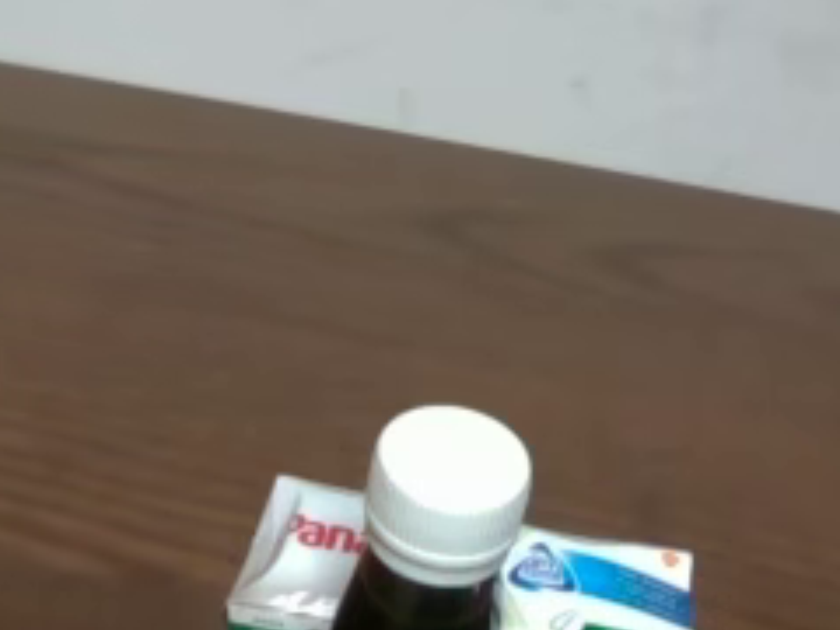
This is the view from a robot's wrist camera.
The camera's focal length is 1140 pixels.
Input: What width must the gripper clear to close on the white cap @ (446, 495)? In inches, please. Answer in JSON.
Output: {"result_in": 1.1}
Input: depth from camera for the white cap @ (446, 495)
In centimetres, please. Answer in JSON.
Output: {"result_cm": 20.4}
